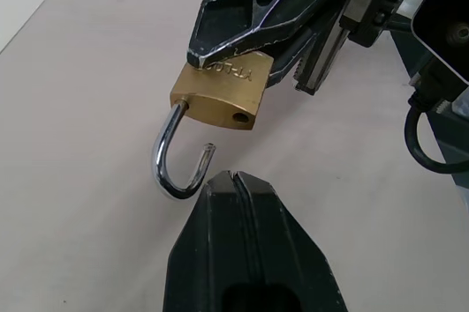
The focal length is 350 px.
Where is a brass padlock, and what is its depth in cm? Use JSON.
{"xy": [218, 97], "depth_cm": 9.3}
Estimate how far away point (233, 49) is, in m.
0.093
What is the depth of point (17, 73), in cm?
25.5
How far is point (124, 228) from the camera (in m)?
0.191
